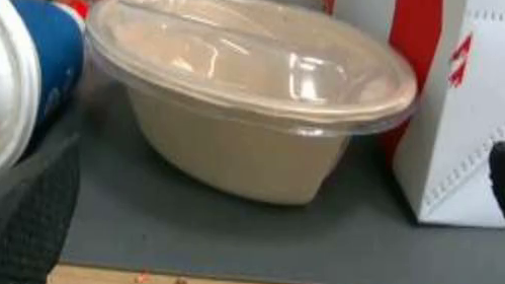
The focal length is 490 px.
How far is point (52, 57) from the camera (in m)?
0.317
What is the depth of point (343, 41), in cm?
32.2
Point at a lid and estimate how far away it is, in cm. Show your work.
Position in the image: (261, 61)
Edges: (88, 23), (415, 96)
Size in the image = √((415 − 88)² + (96 − 23)²) = 335 px
True size ≈ 19.5 cm
Distance from the camera = focal length × true size / size in the image = 490 × 19.5 / 335 = 28.5 cm
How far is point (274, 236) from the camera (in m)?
0.273
